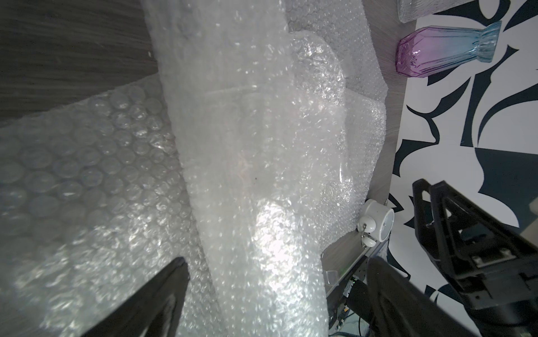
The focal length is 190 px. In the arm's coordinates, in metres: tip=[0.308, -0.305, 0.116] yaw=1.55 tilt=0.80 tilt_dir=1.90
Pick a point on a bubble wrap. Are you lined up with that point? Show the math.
Bubble wrap: pixel (98, 222)
Where the gripper would land if lowered vertically: (249, 248)
Error right in the image ≈ -0.062 m
Error up in the image ≈ 0.010 m
Image right, in the arm's axes = (cos(yaw), sin(yaw)) = (cos(1.55), sin(1.55)) = (0.021, 1.000)
Image up, in the arm's axes = (-sin(yaw), cos(yaw)) = (-1.000, 0.021)
Move = error right * image right + error up * image up = -0.062 * (0.021, 1.000) + 0.010 * (-1.000, 0.021) = (-0.011, -0.062) m
Target = tip + move = (0.308, -0.305) + (-0.011, -0.062) = (0.297, -0.367) m
Distance to move = sqrt((-0.011)^2 + (-0.062)^2) = 0.063 m
Lined up (within 0.02 m)? 0.063 >= 0.02, so no
